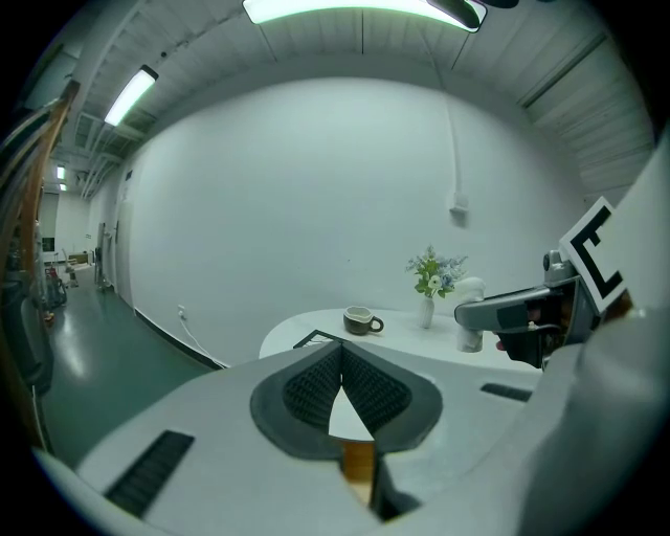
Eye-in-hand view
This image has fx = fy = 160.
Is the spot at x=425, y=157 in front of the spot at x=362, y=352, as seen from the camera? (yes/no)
No.
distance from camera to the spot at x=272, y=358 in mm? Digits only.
79
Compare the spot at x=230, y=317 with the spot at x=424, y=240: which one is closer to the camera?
spot at x=424, y=240
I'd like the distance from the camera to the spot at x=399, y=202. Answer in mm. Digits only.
700
